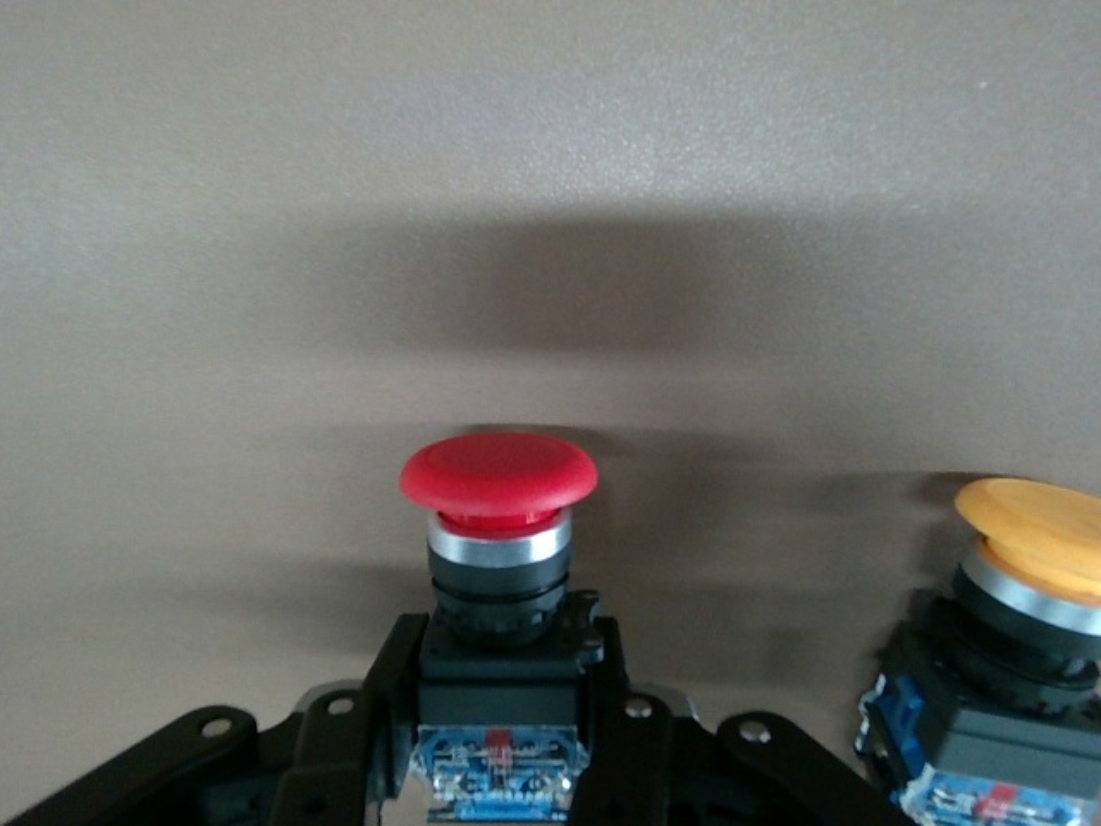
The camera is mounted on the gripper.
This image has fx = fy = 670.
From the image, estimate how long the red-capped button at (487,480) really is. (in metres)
roughly 0.04 metres

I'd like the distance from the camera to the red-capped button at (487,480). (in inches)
roughly 5 inches

